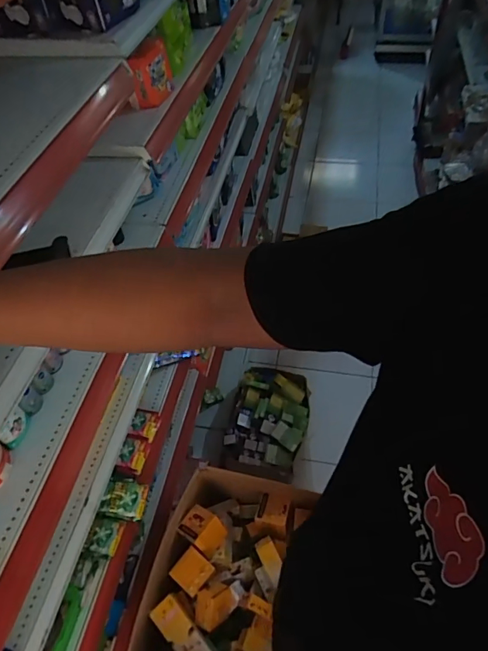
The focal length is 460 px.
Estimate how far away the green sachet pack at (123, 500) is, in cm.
95.3
